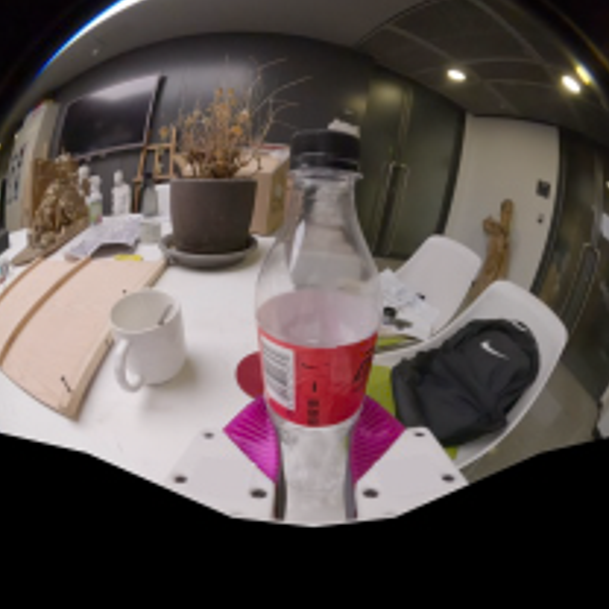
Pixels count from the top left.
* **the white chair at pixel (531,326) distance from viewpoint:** 21 inches
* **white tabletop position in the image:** (191,364)
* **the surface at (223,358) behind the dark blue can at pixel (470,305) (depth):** Can't see any dark blue can
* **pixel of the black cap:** (329,150)
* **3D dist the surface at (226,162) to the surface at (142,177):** 91 inches
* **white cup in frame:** True
